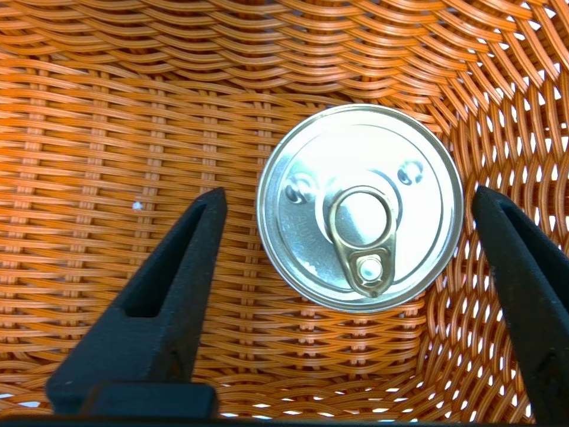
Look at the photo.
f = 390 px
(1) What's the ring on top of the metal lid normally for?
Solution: It's pulled up to open the container without a tool.
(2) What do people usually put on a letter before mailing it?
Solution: A postage stamp
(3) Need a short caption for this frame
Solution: Pull-tab can on brown wicker
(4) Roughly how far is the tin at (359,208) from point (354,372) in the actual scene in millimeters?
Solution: 81 mm
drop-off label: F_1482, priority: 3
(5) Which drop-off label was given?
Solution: The drop-off label is F_1482.
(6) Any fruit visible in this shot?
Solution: No, no fruit
